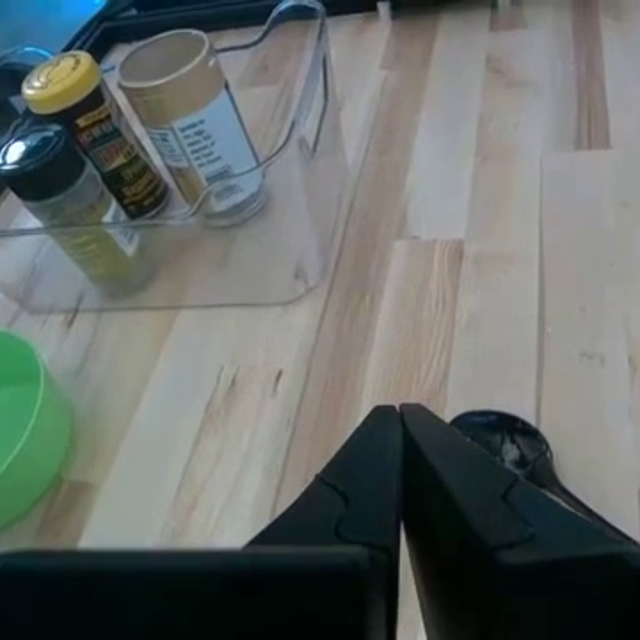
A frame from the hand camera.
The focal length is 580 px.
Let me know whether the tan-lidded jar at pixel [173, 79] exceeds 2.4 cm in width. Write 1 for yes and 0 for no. 1
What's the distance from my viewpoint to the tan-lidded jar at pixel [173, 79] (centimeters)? 31.7
